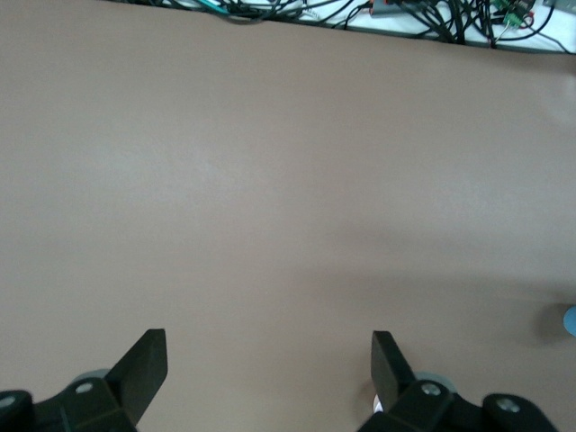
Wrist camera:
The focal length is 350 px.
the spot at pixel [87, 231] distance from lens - 24.4 inches
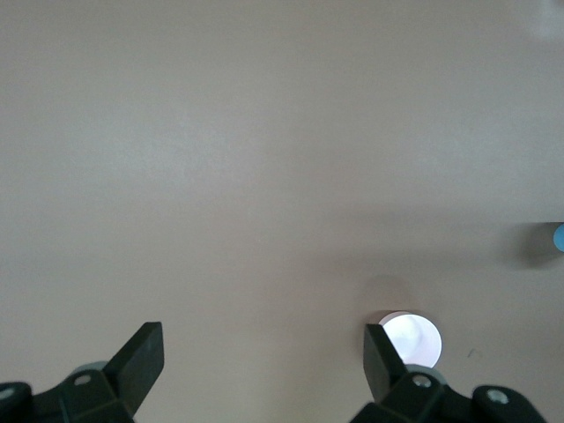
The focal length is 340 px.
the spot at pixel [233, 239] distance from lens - 24.7 inches
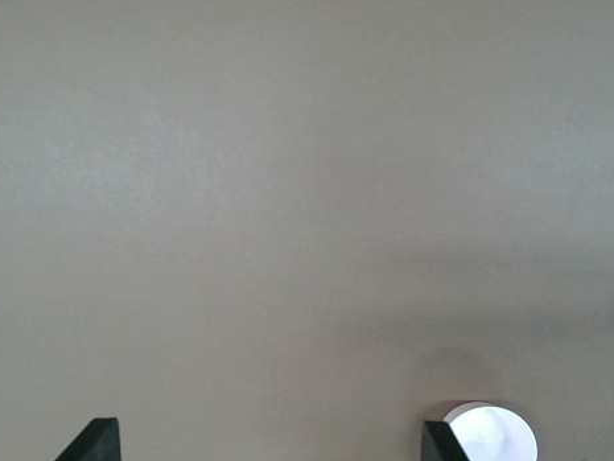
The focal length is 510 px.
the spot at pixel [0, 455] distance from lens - 24.8 inches
